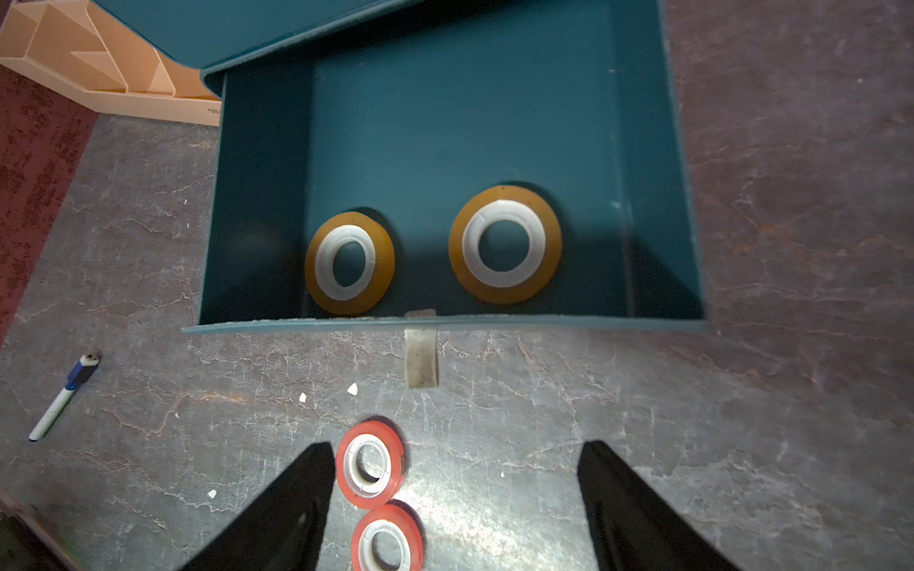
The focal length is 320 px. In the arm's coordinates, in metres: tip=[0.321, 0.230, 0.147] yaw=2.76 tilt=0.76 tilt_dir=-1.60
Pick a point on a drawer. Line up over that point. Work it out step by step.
Drawer: pixel (658, 198)
Spot straight below the gripper: (513, 406)
Error right in the picture ≈ 0.068 m
Error up in the picture ≈ 0.079 m
Picture right, in the arm's axes = (cos(yaw), sin(yaw)) = (cos(2.76), sin(2.76)) = (-0.928, 0.372)
Picture up, in the arm's axes = (-sin(yaw), cos(yaw)) = (-0.372, -0.928)
Move = error right × picture right + error up × picture up = 0.068 × (-0.928, 0.372) + 0.079 × (-0.372, -0.928) = (-0.092, -0.048) m
Goal = tip + move = (0.321, 0.230) + (-0.092, -0.048) = (0.229, 0.182) m
Length of the move = √((-0.092)² + (-0.048)²) = 0.104 m
Lined up before the move (within 0.02 m)? 0.104 ≥ 0.02, so no
